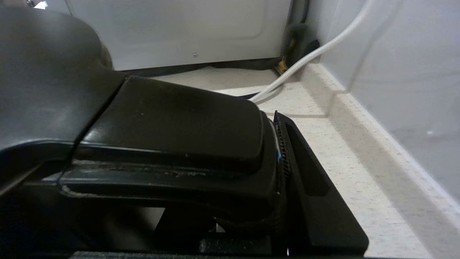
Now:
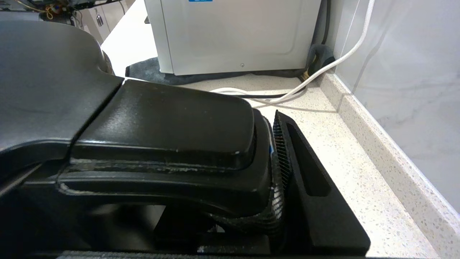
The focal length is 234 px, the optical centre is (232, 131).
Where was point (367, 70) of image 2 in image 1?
[371, 57]
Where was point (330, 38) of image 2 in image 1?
[312, 15]
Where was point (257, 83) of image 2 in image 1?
[218, 80]
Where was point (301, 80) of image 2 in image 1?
[275, 72]
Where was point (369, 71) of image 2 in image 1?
[374, 59]
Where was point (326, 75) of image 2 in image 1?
[308, 65]
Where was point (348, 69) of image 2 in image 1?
[339, 57]
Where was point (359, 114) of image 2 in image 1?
[361, 122]
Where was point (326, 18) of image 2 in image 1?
out of view
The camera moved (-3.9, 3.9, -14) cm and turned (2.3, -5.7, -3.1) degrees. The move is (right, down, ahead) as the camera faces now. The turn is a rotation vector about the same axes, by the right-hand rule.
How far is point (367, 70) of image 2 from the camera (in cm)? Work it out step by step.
In image 1: (371, 57)
Lens distortion: small
Corrected for the turn = (371, 57) rotated by (-2.3, 5.7, 3.1) degrees = (407, 71)
Parallax in x = 407 − 367 = 40 px
Pixels from centre = 407 − 232 = 175 px
Depth = (focal length × move right − pixels from centre × move ahead) / parallax = (234 × (-3.9) − 175 × (-14)) / 40 = (-912.6 − (-2450)) / 40 = 1537.4 / 40 = 38.4 cm
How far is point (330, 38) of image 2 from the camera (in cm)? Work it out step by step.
In image 1: (312, 15)
Lens distortion: small
Corrected for the turn = (312, 15) rotated by (-2.3, 5.7, 3.1) degrees = (343, 27)
Parallax in x = 343 − 330 = 13 px
Pixels from centre = 343 − 232 = 111 px
Depth = (focal length × move right − pixels from centre × move ahead) / parallax = (234 × (-3.9) − 111 × (-14)) / 13 = (-912.6 − (-1554)) / 13 = 641.4 / 13 = 49.3 cm
